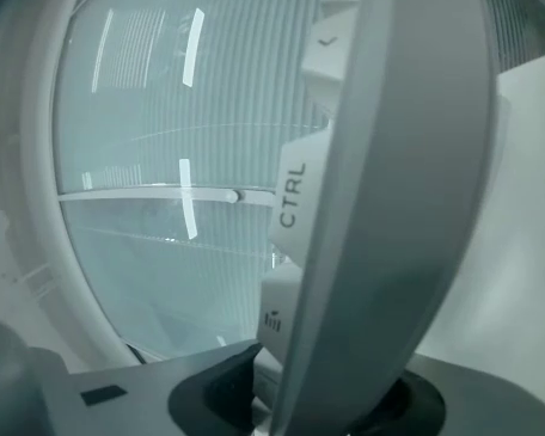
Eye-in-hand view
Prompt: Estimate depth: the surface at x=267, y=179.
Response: 0.406 meters

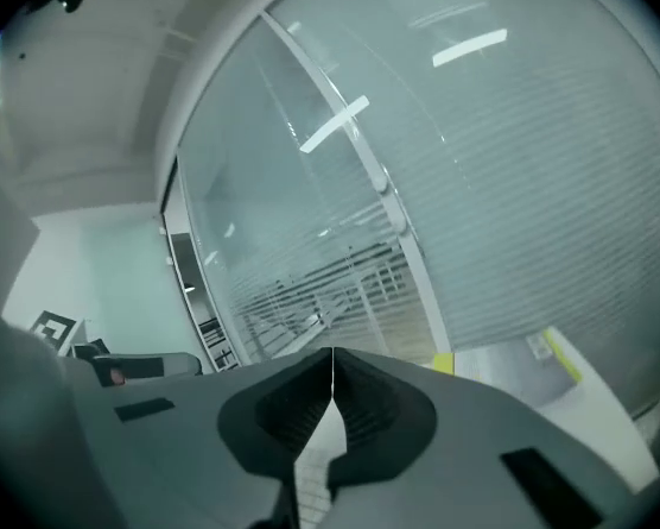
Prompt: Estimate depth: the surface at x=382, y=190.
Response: 0.324 meters

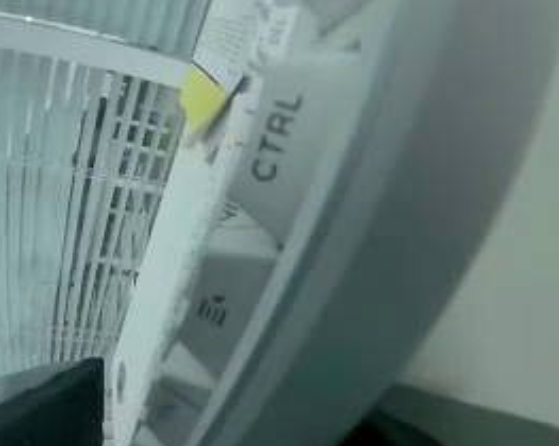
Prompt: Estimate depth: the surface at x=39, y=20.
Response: 0.223 meters

